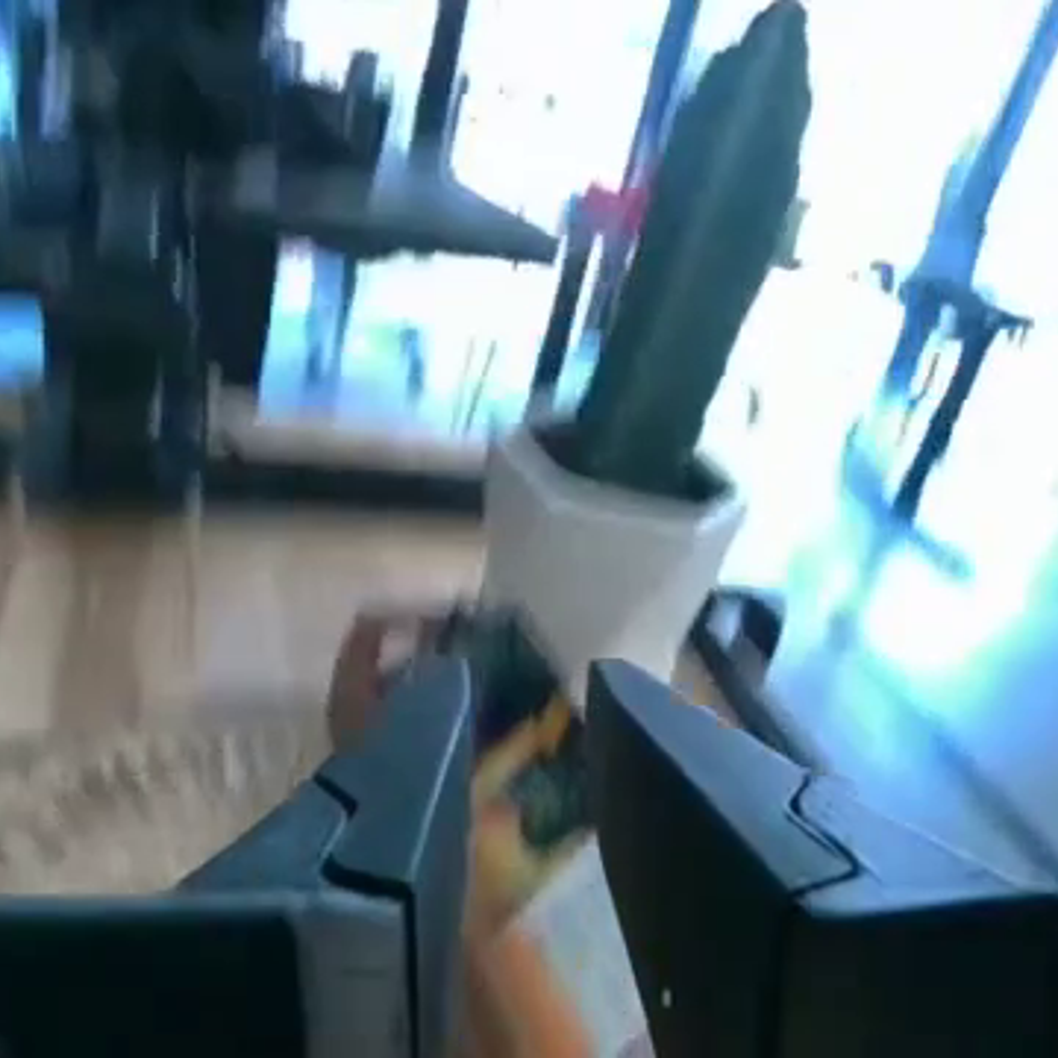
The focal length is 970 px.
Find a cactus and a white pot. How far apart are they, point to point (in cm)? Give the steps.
Cactus: pixel (724, 180), depth: about 43.2 cm
White pot: pixel (606, 553), depth: about 47.5 cm
Gap in the image plane: about 17.4 cm
Depth gap = 47.5 - 43.2 = 4.3 cm
Distance = sqrt(gap in the image plane^2 + depth gap^2) = sqrt(17.4^2 + 4.3^2) = 17.9 cm
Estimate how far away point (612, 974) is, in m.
0.284
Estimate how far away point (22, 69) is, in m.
0.396
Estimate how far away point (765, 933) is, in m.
0.064
